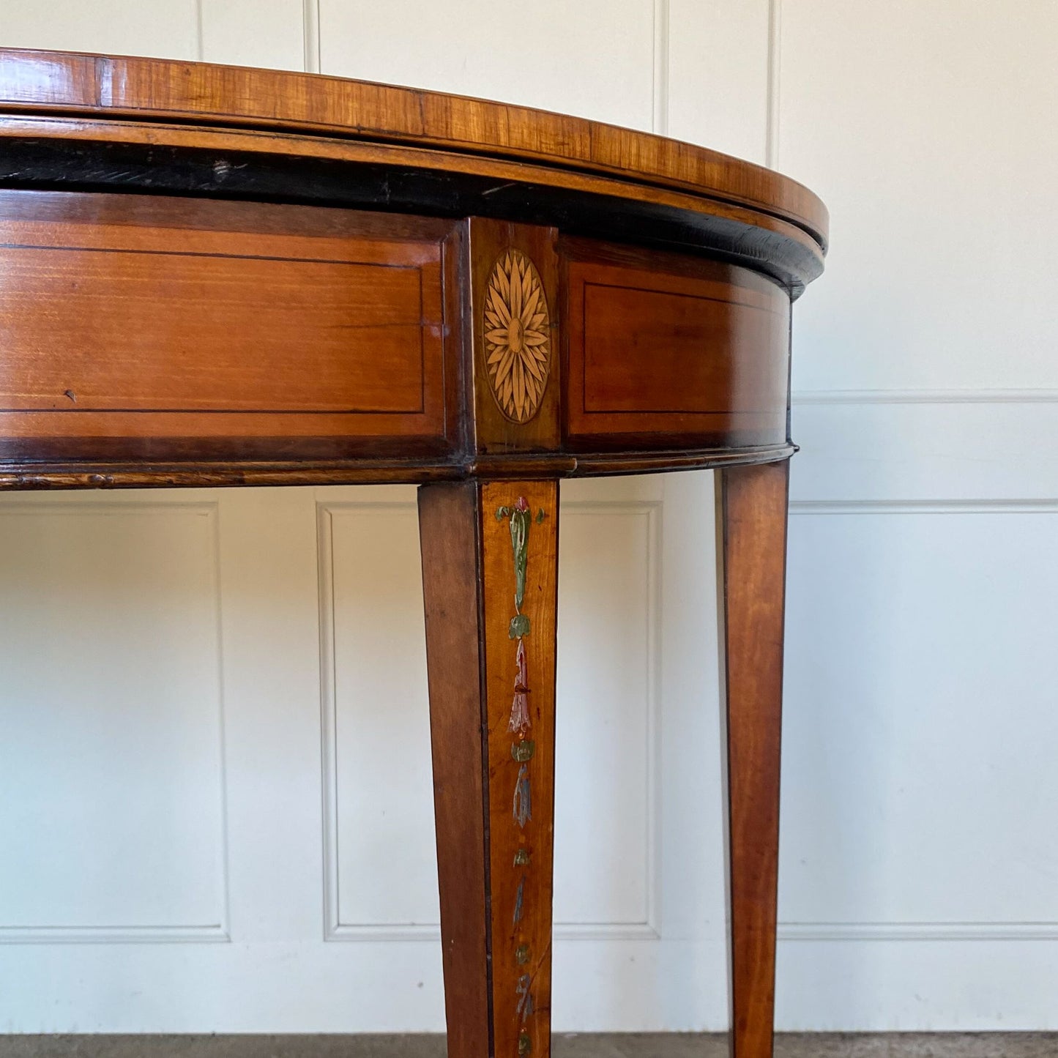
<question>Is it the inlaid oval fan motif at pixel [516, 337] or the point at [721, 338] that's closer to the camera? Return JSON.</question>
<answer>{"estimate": "inlaid oval fan motif at pixel [516, 337]"}</answer>
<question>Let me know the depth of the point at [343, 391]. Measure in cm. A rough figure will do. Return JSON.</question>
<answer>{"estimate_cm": 68}</answer>
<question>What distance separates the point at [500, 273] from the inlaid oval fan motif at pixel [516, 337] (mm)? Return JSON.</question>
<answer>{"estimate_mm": 31}</answer>
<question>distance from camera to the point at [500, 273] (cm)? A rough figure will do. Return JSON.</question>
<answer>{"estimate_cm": 71}</answer>
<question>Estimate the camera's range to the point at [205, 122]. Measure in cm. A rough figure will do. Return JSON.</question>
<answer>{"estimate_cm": 63}</answer>
